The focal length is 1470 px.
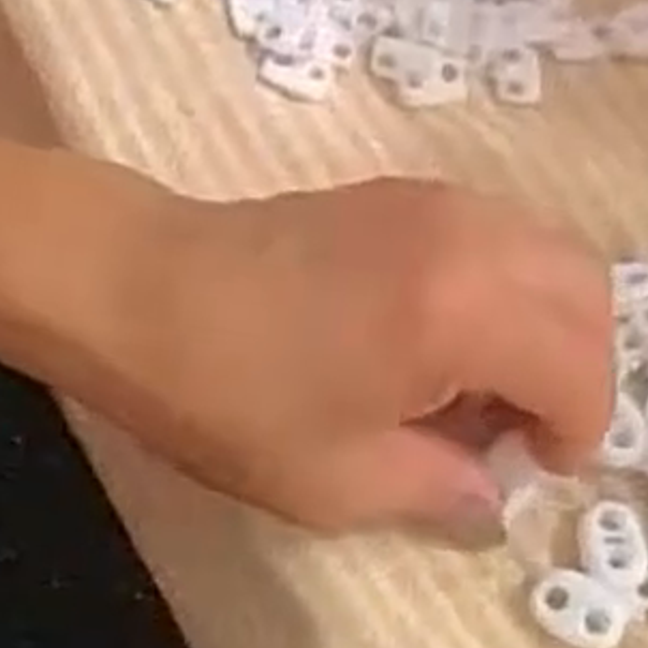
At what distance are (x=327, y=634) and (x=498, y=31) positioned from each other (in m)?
0.172

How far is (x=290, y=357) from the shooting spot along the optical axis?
282mm

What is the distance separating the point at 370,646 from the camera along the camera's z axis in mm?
329

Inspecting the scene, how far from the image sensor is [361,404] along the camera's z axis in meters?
0.282

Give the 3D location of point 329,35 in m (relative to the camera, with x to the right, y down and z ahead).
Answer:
(0.002, -0.077, 0.402)

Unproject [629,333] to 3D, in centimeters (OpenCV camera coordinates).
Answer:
(7.6, 0.3, 36.3)

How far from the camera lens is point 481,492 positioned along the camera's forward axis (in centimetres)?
32.7

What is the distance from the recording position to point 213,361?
0.283 meters

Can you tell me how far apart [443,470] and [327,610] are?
0.044m

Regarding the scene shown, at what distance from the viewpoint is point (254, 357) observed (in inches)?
11.12

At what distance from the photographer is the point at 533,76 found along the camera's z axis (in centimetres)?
40.0

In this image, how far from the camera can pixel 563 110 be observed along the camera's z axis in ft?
1.307

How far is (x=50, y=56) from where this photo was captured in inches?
15.79

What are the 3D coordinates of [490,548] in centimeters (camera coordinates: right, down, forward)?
(3.9, 5.2, 34.0)
